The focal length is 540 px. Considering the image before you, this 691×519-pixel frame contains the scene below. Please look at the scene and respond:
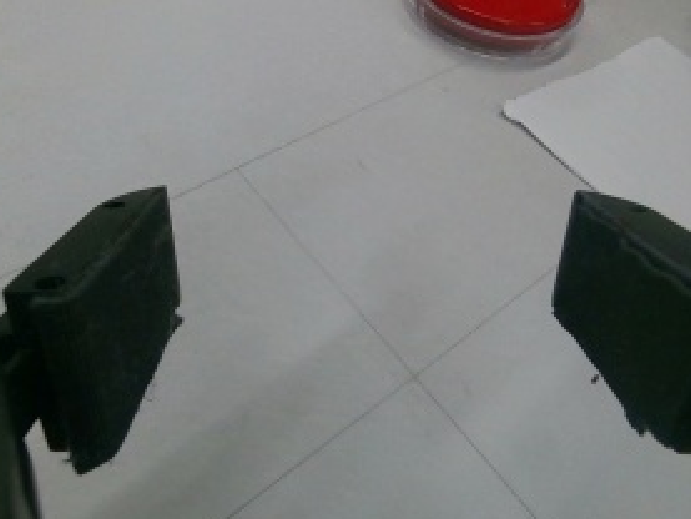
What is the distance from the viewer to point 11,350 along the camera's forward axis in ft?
0.24

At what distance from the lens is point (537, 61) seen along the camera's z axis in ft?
0.79

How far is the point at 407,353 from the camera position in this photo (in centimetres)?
15.5

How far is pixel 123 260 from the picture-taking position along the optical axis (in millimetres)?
83

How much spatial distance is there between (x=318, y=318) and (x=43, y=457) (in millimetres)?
78

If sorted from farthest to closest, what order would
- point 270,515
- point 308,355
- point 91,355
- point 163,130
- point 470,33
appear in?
point 470,33
point 163,130
point 308,355
point 270,515
point 91,355

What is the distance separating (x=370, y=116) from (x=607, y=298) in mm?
139

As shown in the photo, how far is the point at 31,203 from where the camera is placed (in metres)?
0.17

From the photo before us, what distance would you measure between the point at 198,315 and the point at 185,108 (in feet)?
0.28

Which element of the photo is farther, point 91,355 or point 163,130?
point 163,130

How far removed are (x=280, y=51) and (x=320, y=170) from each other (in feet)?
0.22

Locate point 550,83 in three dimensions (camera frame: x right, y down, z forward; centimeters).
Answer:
(8.7, -7.5, 23.4)

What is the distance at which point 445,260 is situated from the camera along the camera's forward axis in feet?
0.58

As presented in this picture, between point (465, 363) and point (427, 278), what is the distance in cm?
2.9

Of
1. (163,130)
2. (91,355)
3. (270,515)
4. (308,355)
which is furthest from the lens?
(163,130)

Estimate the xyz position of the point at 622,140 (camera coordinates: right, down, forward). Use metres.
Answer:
(0.110, -0.047, 0.219)

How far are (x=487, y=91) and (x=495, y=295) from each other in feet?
0.32

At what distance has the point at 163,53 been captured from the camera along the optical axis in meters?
0.21

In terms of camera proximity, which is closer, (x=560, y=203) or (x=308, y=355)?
(x=308, y=355)

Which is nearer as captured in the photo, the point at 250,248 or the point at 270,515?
the point at 270,515

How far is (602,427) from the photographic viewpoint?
150mm

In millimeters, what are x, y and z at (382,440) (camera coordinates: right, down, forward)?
(10, 47, 140)

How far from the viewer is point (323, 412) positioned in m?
0.14
